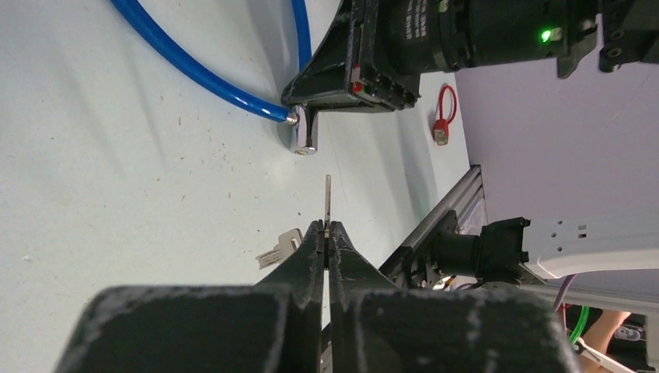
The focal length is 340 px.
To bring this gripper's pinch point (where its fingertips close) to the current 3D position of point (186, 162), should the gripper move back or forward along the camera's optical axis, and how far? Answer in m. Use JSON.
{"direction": "forward", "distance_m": 0.075}

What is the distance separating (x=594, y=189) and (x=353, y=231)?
1.801 ft

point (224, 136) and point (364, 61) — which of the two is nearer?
point (364, 61)

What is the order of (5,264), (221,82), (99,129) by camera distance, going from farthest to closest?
(221,82)
(99,129)
(5,264)

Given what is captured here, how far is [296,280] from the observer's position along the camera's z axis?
3.26 inches

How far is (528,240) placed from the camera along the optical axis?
0.415 m

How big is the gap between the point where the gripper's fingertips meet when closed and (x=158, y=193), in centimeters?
12.4

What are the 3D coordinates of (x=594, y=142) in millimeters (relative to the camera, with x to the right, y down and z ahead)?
(483, -81, 608)

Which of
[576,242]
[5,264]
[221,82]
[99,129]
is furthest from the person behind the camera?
[576,242]

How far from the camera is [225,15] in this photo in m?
0.253

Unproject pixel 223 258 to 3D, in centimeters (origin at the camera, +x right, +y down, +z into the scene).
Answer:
(-7.9, 5.2, 24.3)

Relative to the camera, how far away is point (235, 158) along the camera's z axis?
0.835 ft

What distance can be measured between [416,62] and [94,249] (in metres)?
0.226

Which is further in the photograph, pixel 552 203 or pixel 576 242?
pixel 552 203

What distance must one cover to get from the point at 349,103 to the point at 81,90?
177 mm

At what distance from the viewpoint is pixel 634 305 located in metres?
0.631

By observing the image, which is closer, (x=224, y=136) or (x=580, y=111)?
(x=224, y=136)

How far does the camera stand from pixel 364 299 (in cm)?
3.5

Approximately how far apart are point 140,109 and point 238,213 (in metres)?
0.097

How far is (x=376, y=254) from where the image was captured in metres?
0.406

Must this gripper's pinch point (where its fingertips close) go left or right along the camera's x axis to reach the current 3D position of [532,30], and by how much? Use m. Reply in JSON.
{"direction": "right", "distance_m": 0.111}

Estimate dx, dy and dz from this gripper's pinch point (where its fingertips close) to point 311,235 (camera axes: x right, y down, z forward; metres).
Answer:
(-0.006, -0.001, -0.026)

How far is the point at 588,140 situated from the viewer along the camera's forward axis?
612 mm

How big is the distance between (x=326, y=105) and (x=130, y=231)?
0.562ft

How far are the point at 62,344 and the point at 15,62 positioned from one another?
0.465 ft

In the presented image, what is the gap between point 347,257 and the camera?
0.100 meters

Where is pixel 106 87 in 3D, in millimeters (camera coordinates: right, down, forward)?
(-129, -57, 189)
